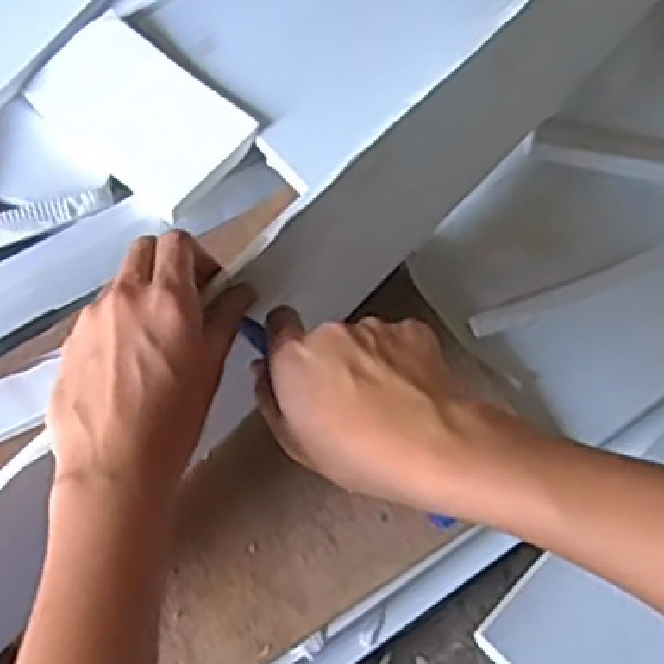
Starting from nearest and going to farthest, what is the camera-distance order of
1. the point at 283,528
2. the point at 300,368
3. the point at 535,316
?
the point at 300,368 → the point at 283,528 → the point at 535,316

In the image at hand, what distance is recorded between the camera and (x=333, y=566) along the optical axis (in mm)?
564

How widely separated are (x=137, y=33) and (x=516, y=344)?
12.29 inches

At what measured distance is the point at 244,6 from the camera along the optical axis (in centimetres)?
68.0

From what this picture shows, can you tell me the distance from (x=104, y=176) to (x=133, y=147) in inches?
1.04

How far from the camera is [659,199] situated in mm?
664

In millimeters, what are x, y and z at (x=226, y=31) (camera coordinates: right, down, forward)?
(-69, -196, 665)

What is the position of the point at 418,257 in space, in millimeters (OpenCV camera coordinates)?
(51, -45, 625)

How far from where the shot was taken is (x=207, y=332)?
43.8cm

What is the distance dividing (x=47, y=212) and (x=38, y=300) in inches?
2.12

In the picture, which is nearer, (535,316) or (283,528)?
(283,528)

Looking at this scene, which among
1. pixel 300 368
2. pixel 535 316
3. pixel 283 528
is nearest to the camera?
pixel 300 368

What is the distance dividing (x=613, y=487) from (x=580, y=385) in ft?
0.876

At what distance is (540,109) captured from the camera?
665 millimetres

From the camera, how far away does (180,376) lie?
0.413 meters

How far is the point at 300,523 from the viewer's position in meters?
0.568

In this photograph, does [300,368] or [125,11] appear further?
[125,11]

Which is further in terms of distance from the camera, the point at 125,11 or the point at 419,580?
the point at 125,11

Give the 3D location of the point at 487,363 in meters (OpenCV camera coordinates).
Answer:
(0.088, 0.018, 0.607)

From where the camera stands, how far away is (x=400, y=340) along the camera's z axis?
43.8 cm

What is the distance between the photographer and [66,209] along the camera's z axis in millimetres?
614

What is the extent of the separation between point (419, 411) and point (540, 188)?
0.292 metres

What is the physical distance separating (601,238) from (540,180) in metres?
0.051
